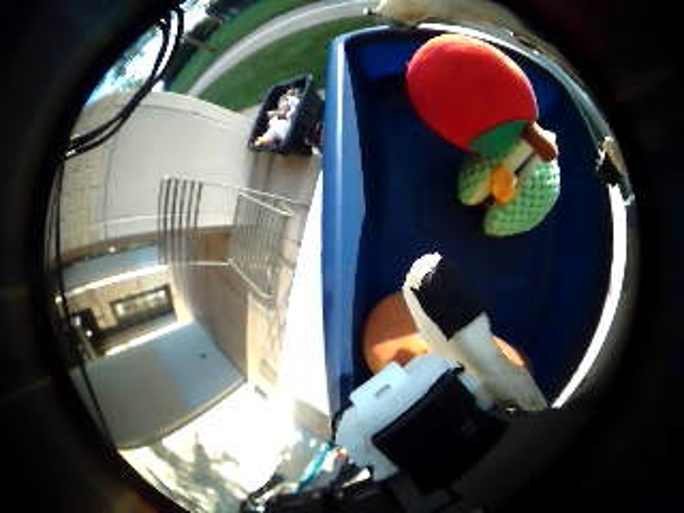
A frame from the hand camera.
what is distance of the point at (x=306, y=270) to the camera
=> Estimated at 8.4 in.
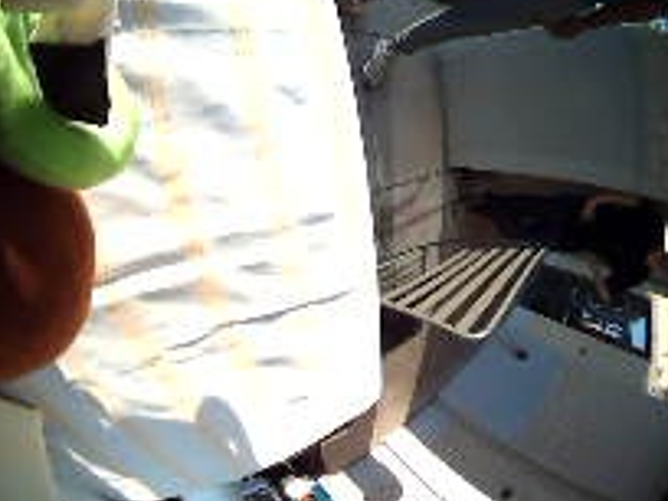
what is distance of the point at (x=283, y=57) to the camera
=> Estimated at 5.5 in.
